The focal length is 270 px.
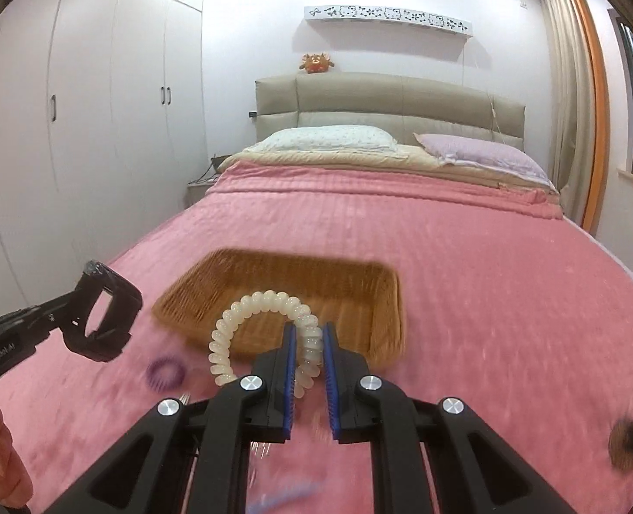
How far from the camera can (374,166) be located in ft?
3.598

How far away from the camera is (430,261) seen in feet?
1.644

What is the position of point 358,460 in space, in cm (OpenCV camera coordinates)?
(3.8, 17.9, 18.6)

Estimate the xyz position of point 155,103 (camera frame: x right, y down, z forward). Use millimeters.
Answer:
(-985, -968, 1239)

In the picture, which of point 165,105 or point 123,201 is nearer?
point 123,201

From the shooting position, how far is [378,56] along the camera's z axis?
1439 mm

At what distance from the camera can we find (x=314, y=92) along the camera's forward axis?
4.855ft

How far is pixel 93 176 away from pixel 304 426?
1390 mm

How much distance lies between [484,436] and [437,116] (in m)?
1.825

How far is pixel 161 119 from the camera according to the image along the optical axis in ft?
4.378

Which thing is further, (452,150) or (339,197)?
(452,150)

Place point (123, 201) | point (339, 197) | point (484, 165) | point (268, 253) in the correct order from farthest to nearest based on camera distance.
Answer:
point (123, 201), point (484, 165), point (339, 197), point (268, 253)

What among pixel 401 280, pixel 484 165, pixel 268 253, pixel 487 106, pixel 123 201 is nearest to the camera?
pixel 268 253

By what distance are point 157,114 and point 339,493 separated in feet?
6.129

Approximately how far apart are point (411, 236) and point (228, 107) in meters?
1.822

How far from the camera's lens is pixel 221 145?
1.900 m

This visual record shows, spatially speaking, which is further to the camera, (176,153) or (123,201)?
(176,153)

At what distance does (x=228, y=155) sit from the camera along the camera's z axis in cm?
190.3

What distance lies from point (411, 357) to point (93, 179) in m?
1.434

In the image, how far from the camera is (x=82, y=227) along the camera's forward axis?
2.937ft

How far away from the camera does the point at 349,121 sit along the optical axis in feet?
4.940

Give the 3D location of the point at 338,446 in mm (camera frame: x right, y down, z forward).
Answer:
(21, 172, 200)

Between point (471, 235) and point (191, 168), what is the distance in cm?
184.5
